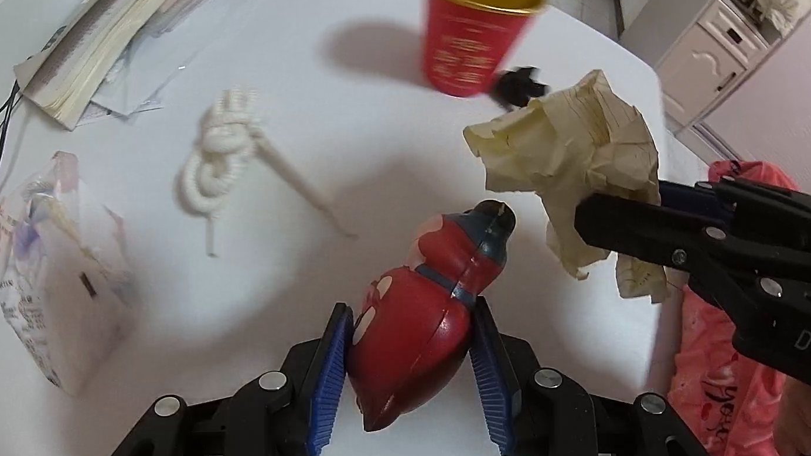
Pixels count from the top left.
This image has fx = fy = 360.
If pixel size alone were used to judge real size, would that method underestimate or overestimate the red paper cup relative to the red toy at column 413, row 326?
(1) overestimate
(2) underestimate
2
Starting at the camera, which would the arm touch after the longer straight move, the red toy or the red paper cup?
(1) the red paper cup
(2) the red toy
1
